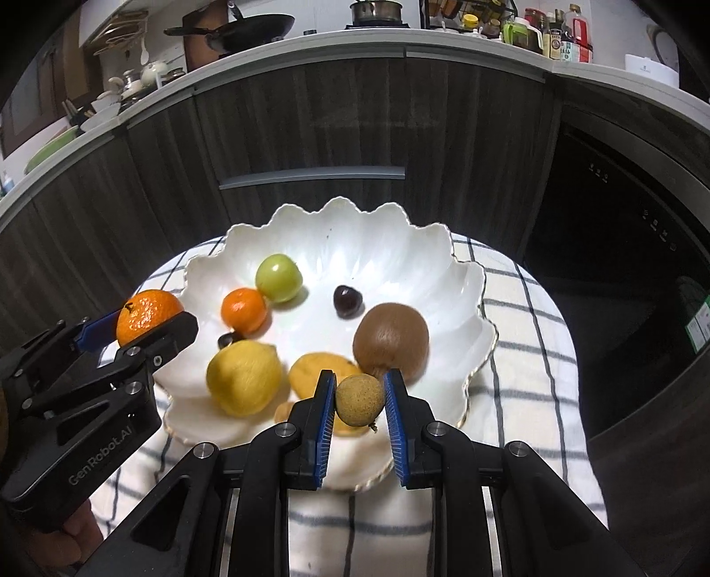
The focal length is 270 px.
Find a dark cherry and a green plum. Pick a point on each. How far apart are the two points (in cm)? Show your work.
Dark cherry: pixel (346, 299), depth ≈ 25.3 cm
Green plum: pixel (279, 281), depth ≈ 25.6 cm
Offset in the image plane ≈ 6.7 cm
Depth offset = 25.6 - 25.3 = 0.3 cm
Straight-line distance = √(offset in the image plane² + depth offset²) = √(6.7² + 0.3²) = 6.7 cm
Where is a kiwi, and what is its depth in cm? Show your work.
Pixel: (390, 337)
Edge pixels: (354, 335), (428, 347)
Apparent size = √((428 - 354)² + (347 - 335)²) = 75 px
Actual size ≈ 5.5 cm
Depth = focal length × actual size / apparent size = 270 × 5.5 / 75 = 19.8 cm
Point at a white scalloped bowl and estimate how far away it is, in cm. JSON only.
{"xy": [393, 261], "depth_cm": 28.7}
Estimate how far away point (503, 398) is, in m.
0.205
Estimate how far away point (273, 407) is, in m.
0.204
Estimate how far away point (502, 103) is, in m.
0.468
